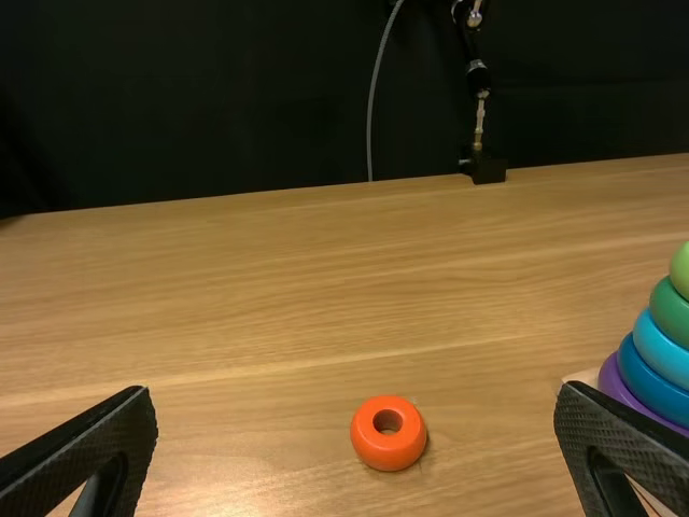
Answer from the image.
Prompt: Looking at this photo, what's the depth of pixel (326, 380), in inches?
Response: Roughly 11.5 inches.

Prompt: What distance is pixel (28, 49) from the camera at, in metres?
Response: Roughly 0.580 metres.

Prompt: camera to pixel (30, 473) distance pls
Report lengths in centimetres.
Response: Roughly 5.7 centimetres.

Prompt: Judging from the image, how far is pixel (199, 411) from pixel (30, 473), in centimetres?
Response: Roughly 23.6 centimetres.

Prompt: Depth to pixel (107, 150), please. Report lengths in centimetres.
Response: Roughly 65.9 centimetres.

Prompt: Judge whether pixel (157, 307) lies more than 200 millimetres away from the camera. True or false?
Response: True.

